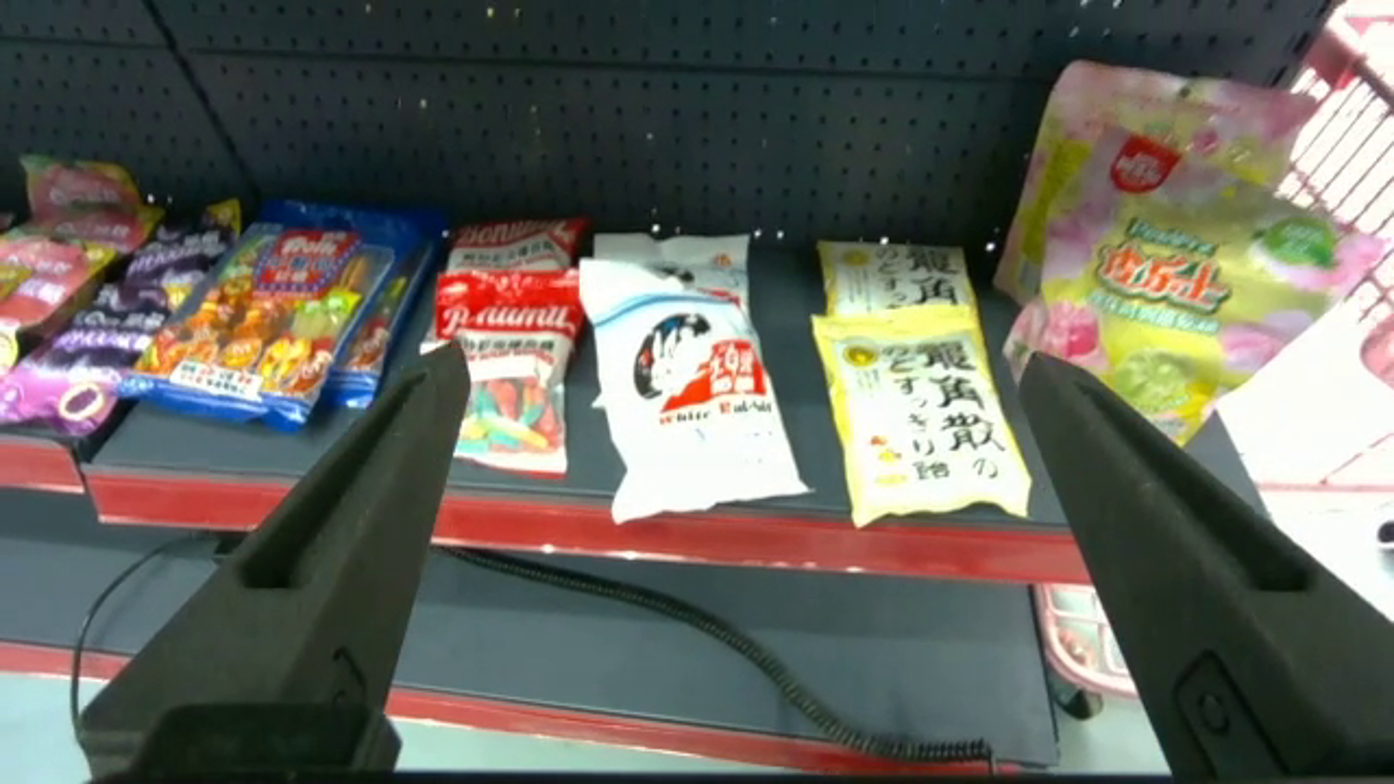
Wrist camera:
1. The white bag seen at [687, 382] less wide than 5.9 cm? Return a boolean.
false
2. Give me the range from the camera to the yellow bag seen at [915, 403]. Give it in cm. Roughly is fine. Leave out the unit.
53
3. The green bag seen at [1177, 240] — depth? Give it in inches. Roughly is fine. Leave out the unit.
18
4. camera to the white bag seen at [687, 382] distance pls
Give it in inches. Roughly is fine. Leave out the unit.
20
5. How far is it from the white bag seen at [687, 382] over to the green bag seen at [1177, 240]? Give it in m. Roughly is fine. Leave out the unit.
0.33
